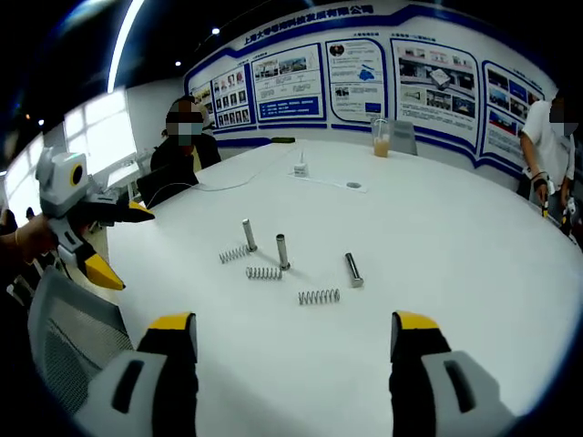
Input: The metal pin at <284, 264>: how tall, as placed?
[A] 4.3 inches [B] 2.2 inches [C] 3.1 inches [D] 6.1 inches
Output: [B] 2.2 inches
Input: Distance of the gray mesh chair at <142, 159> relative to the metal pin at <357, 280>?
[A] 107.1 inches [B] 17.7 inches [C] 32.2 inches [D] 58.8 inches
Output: [D] 58.8 inches
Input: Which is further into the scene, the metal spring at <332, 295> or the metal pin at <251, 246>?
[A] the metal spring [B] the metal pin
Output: [B] the metal pin
